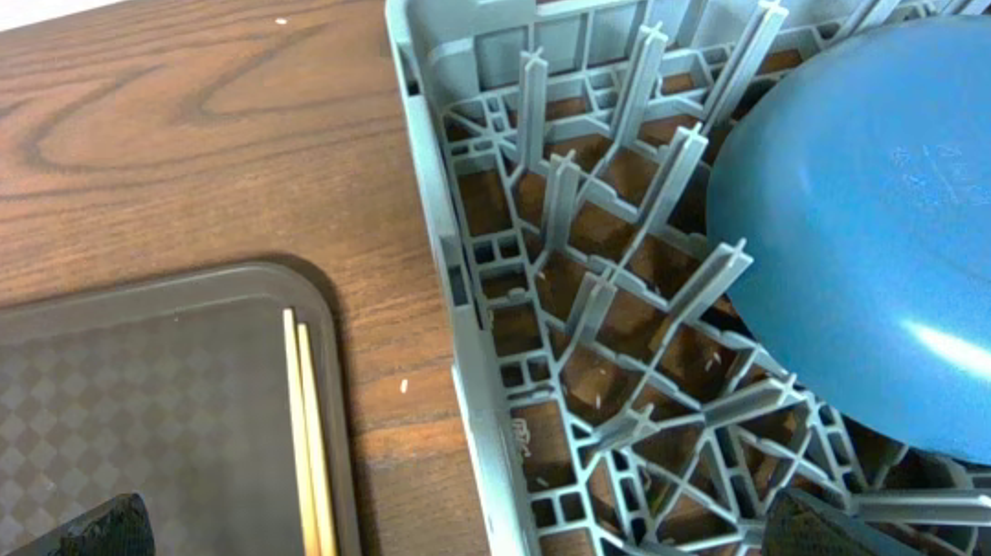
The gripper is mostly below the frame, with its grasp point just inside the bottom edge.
Q: In the wrist view, how should the gripper be shifted to sit in line with the blue plate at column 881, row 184? A rough figure will do. Reply in plain English.
A: For a straight-on approach to the blue plate, shift the end effector 6 inches to the right and 1 inch up.
Q: How far ahead of the fingertips is the blue plate, measured along the gripper's pointing direction? A rough figure will do. Reply in plain English.
A: Projected onto the approach axis, the distance from the fingertips to the blue plate comes to 6 inches.
